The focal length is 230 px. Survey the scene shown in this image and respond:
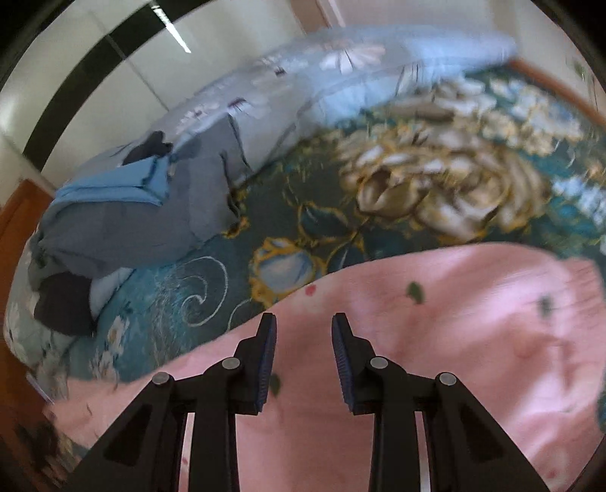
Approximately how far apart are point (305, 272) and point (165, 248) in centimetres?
20.4

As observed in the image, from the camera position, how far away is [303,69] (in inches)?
11.70

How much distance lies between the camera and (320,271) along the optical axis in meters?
0.189

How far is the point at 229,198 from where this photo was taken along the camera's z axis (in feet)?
0.828

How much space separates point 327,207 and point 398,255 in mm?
85

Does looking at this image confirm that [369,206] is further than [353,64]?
No

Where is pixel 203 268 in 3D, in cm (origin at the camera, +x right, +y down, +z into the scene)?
(-11.3, 1.0, 25.0)

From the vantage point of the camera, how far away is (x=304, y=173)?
0.256 metres

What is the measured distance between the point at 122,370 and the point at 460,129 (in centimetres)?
56.6

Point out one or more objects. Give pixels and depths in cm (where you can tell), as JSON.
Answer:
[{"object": "pink garment", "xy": [436, 340]}, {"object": "floral bedspread", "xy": [416, 182], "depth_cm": 19.1}]

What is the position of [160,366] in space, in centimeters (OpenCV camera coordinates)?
(-16.4, 12.3, 21.2)

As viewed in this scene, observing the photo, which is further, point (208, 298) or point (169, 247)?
point (169, 247)

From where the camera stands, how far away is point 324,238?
203 mm

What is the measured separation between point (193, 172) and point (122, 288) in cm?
25.3

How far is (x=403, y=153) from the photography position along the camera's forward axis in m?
0.214

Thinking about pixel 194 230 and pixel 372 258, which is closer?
pixel 372 258

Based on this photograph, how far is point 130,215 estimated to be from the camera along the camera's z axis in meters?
0.281

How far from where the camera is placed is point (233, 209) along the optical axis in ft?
0.846
